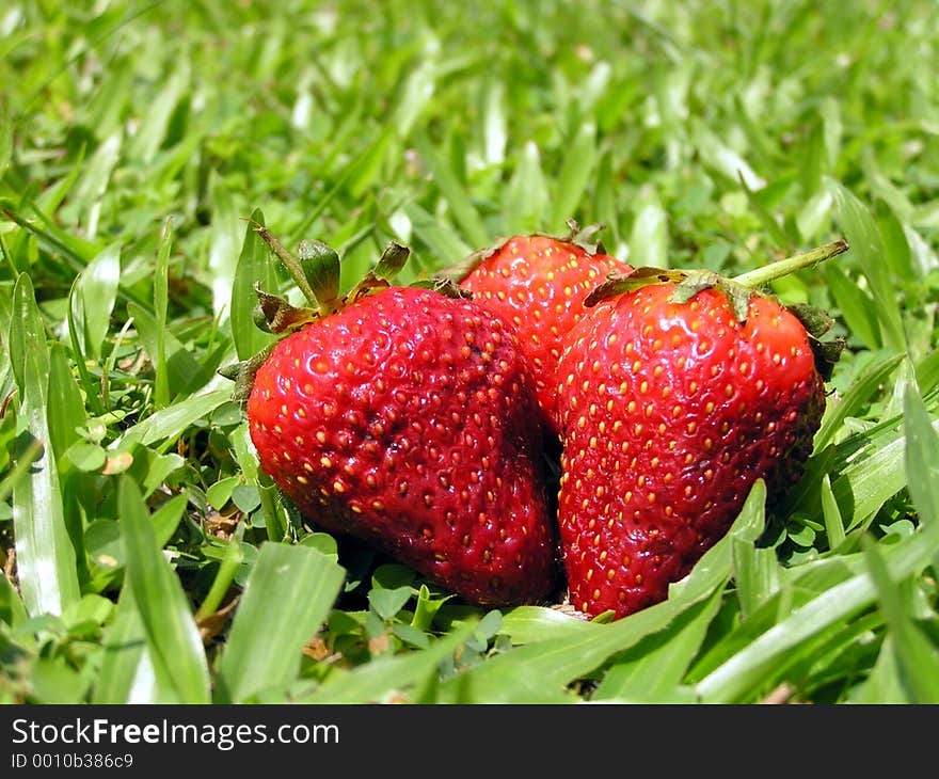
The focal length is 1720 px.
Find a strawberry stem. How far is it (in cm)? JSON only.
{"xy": [790, 265], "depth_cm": 20.5}
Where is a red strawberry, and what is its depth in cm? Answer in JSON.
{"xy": [673, 430], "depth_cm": 19.8}
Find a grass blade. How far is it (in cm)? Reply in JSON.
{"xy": [43, 474], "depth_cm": 20.7}
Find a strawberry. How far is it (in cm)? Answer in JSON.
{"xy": [410, 438], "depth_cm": 20.2}
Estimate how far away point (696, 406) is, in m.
0.196
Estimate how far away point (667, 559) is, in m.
0.203
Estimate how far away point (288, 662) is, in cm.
18.5
